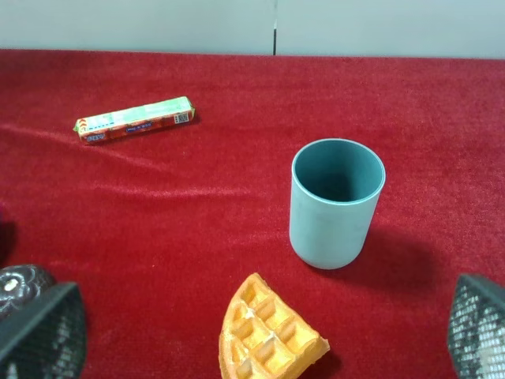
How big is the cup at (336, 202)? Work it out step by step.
Actual size ≈ 11.3 cm
Edges: (334, 267), (340, 138)
Apparent size = √((340 - 334)² + (267 - 138)²) = 129 px
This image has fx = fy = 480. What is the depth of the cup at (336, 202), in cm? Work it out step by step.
Depth = focal length × actual size / apparent size = 480 × 11.3 / 129 = 42.0 cm
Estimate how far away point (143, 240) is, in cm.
45.7
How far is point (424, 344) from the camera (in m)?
0.390
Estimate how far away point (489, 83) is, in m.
0.617
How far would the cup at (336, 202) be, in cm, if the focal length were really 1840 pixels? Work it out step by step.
Depth = focal length × actual size / apparent size = 1840 × 11.3 / 129 = 161.2 cm
